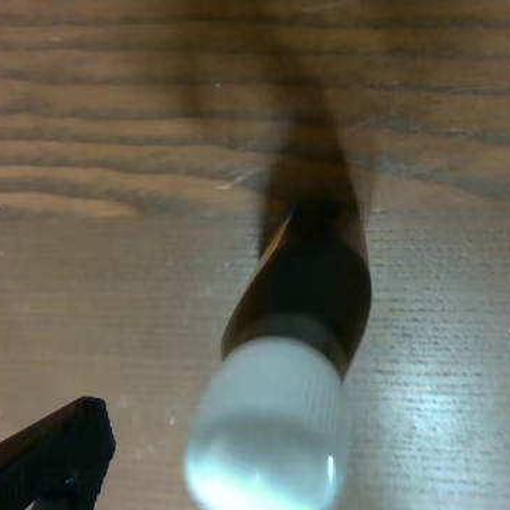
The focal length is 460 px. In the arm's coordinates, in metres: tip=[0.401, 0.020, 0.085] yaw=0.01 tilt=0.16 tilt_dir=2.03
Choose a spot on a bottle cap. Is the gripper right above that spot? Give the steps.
Bottle cap: at (268, 439)
Where the gripper would land: (299, 419)
Error right in the image ≈ -0.004 m
Error up in the image ≈ 0.010 m (measured in the arm's xy plane; from this camera angle, the point appears below the landing spot)
Image right, in the arm's axes = (cos(yaw), sin(yaw)) = (cos(0.01), sin(0.01)) = (1.000, 0.010)
Image up, in the arm's axes = (-sin(yaw), cos(yaw)) = (-0.010, 1.000)
Move = error right × image right + error up × image up = -0.004 × (1.000, 0.010) + 0.010 × (-0.010, 1.000) = (-0.004, 0.010) m
Goal = tip + move = (0.401, 0.020) + (-0.004, 0.010) = (0.397, 0.030) m
Distance to move = √((-0.004)² + 0.010²) = 0.011 m
Lined up (within 0.02 m)? 0.011 < 0.02, so yes
